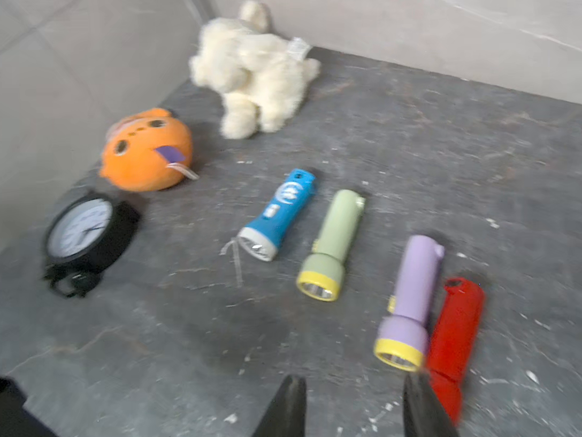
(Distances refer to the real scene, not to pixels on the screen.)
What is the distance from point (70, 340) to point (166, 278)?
128mm

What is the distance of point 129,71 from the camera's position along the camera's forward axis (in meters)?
0.745

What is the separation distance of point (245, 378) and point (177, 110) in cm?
49.1

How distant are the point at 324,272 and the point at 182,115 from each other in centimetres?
45.0

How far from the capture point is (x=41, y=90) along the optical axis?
670mm

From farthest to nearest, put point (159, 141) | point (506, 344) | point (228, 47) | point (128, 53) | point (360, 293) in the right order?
point (128, 53) → point (228, 47) → point (159, 141) → point (360, 293) → point (506, 344)

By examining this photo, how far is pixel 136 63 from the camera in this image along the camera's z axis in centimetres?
74.8

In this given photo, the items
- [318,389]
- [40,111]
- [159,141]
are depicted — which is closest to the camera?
[318,389]

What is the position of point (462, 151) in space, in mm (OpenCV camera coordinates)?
(226, -82, 434)

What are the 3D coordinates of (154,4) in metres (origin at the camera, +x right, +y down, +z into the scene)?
(-0.255, -0.389, 0.725)

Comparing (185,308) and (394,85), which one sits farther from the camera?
(394,85)

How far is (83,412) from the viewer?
461 millimetres

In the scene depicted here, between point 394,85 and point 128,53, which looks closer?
point 394,85

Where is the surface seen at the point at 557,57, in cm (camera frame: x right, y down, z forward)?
(33.9, -19.1, 38.8)

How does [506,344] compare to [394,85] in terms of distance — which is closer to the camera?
[506,344]

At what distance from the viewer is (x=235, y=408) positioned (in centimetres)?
39.5

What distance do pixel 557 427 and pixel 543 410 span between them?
0.014 metres

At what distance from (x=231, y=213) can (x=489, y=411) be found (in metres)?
0.379

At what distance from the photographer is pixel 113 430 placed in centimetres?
43.5

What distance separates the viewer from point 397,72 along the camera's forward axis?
555 millimetres

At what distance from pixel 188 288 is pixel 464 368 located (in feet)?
1.101

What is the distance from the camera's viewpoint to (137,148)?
53.0 cm

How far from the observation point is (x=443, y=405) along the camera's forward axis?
0.079 m
